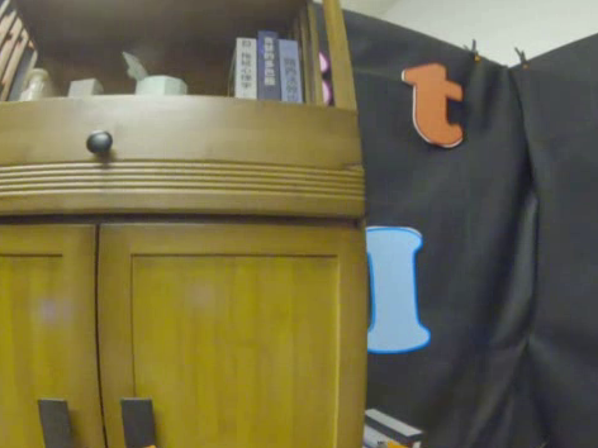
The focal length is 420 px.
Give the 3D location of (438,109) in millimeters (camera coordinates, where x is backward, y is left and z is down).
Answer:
(-1019, -378, -361)

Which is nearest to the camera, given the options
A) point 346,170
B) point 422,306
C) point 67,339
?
point 67,339

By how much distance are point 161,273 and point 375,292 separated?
1.872 feet

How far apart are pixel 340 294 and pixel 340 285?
1.0cm

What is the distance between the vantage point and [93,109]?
367mm

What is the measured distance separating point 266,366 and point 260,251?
13.0cm

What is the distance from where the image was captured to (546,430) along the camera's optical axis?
0.81 meters

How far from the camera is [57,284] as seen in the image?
0.33 metres

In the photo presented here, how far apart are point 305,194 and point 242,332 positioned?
0.562 ft

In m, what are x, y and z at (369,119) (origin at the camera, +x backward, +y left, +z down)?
(-0.948, -0.171, -0.290)

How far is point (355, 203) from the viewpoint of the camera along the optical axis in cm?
43.4

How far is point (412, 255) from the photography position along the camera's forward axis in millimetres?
884

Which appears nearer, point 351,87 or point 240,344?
point 240,344

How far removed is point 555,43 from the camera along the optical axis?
1048mm

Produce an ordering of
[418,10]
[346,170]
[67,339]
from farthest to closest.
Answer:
1. [418,10]
2. [346,170]
3. [67,339]

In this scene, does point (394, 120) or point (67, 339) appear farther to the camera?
point (394, 120)

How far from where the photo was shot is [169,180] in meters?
0.38

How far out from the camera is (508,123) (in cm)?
107.8

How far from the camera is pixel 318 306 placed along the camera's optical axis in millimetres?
402

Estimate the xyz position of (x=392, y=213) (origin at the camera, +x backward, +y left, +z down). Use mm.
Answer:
(-899, -210, -31)

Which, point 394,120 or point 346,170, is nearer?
point 346,170

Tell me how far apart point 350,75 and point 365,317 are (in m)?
0.35

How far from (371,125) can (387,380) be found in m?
0.67
